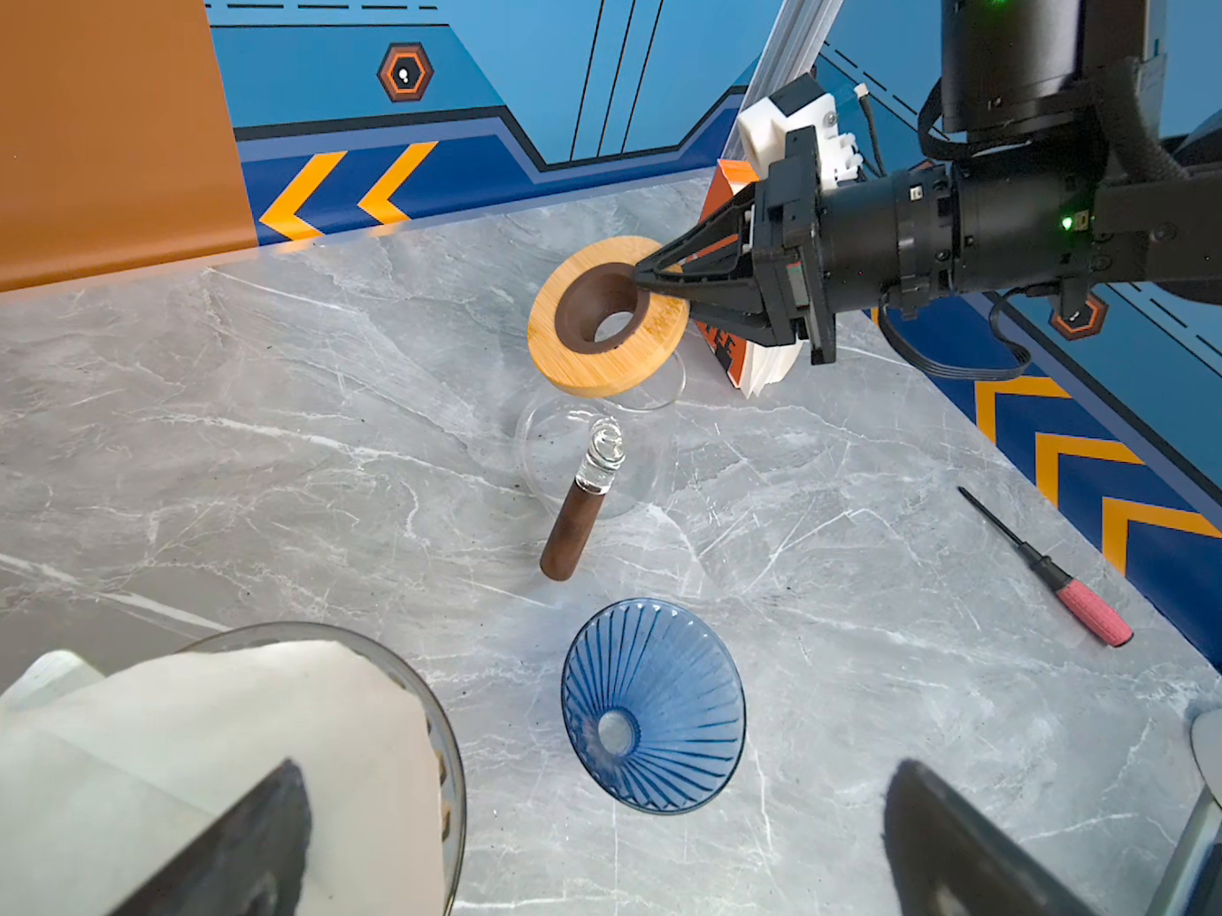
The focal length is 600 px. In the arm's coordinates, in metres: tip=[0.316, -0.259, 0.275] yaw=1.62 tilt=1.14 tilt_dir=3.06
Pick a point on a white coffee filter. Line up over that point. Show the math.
White coffee filter: at (188, 765)
Where the gripper would land: (459, 900)
Error right in the picture ≈ -0.079 m
Error up in the picture ≈ 0.015 m
Picture right, in the arm's axes = (cos(yaw), sin(yaw)) = (cos(1.62), sin(1.62)) = (-0.049, 0.999)
Picture up, in the arm's axes = (-sin(yaw), cos(yaw)) = (-0.999, -0.049)
Move = error right × picture right + error up × picture up = -0.079 × (-0.049, 0.999) + 0.015 × (-0.999, -0.049) = (-0.011, -0.080) m
Goal = tip + move = (0.316, -0.259) + (-0.011, -0.080) = (0.305, -0.339) m
Distance to move = √((-0.011)² + (-0.080)²) = 0.081 m
Lined up to begin with (within 0.02 m)? 0.081 ≥ 0.02, so no
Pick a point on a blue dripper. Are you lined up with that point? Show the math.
Blue dripper: at (652, 705)
Where the gripper would land: (459, 900)
Error right in the picture ≈ 0.096 m
Error up in the picture ≈ 0.086 m
Picture right, in the arm's axes = (cos(yaw), sin(yaw)) = (cos(1.62), sin(1.62)) = (-0.049, 0.999)
Picture up, in the arm's axes = (-sin(yaw), cos(yaw)) = (-0.999, -0.049)
Move = error right × picture right + error up × picture up = 0.096 × (-0.049, 0.999) + 0.086 × (-0.999, -0.049) = (-0.091, 0.092) m
Goal = tip + move = (0.316, -0.259) + (-0.091, 0.092) = (0.225, -0.167) m
Distance to move = √((-0.091)² + 0.092²) = 0.129 m
Lined up (within 0.02 m)? 0.129 ≥ 0.02, so no
